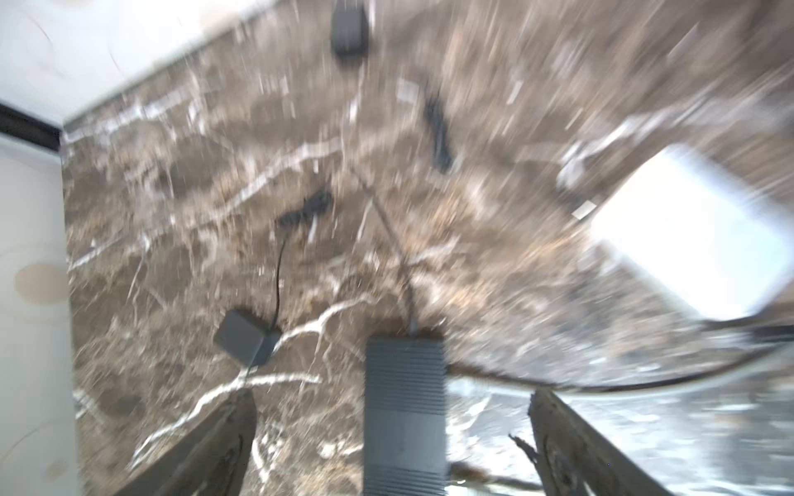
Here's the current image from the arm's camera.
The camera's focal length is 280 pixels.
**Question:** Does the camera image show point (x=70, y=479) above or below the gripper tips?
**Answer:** below

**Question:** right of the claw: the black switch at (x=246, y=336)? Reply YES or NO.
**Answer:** NO

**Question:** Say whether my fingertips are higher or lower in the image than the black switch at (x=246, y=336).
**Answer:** lower

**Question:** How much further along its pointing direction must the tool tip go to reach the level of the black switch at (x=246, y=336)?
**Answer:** about 13.5 cm

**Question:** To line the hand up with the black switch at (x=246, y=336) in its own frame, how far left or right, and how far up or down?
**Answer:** 13.2 cm left / 9.6 cm down

